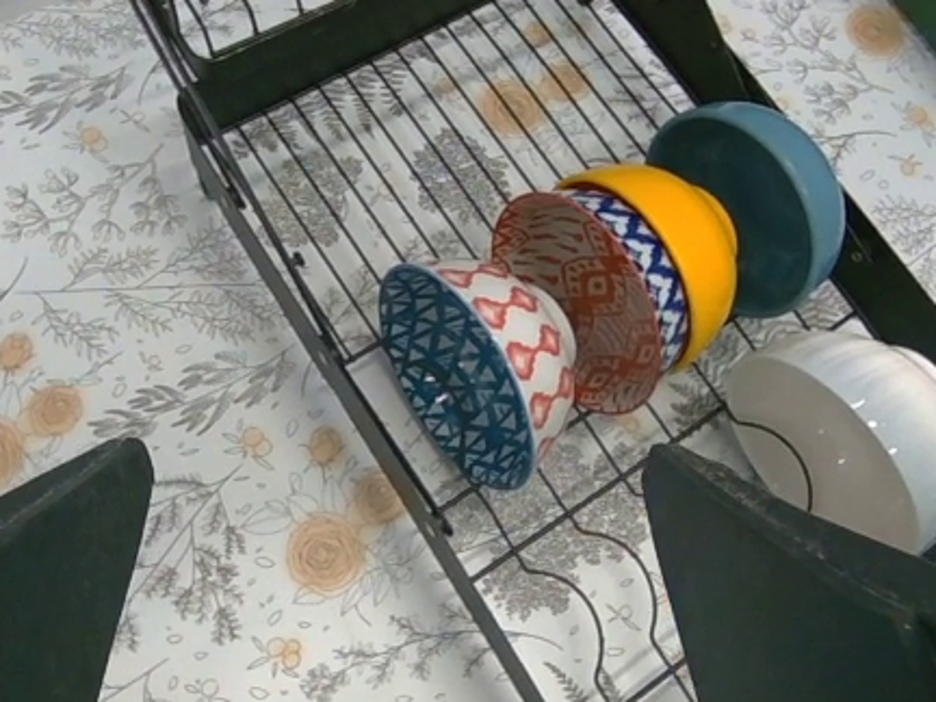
(1) can u tell if the yellow-orange bowl seen at [696, 232] is left or right of gripper
Solution: right
(2) can u tell if the white bowl seen at [846, 421] is left or right of gripper
Solution: right
(3) can u tell if the blue bowl seen at [739, 150] is left or right of gripper
Solution: right
(4) how far forward along the gripper's pointing direction is the yellow-orange bowl seen at [696, 232] relative to the finger tips
No need to be exact.
Solution: about 21 cm
(5) How much does the wrist need to advance for the fingertips to be even with the blue bowl seen at [739, 150]? No need to be exact.
Solution: about 26 cm
(6) How much farther forward along the tool axis is the white bowl seen at [846, 421] than the fingertips? No need to be exact.
Solution: about 13 cm
